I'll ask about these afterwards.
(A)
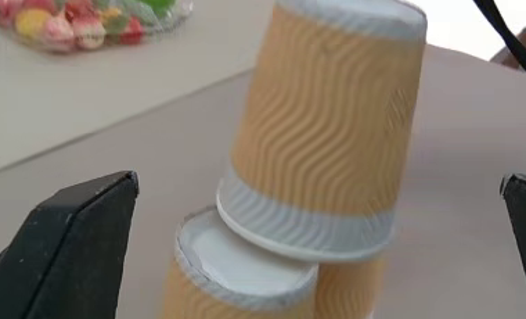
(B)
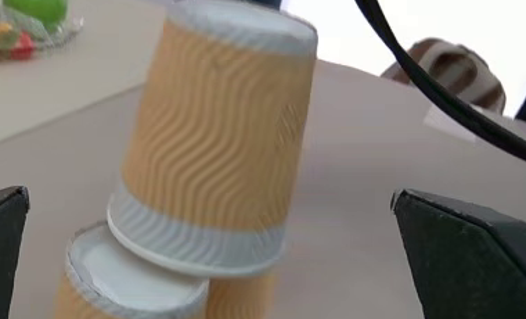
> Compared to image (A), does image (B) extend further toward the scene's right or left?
Right.
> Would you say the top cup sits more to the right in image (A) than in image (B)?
Yes.
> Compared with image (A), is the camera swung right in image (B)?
Yes.
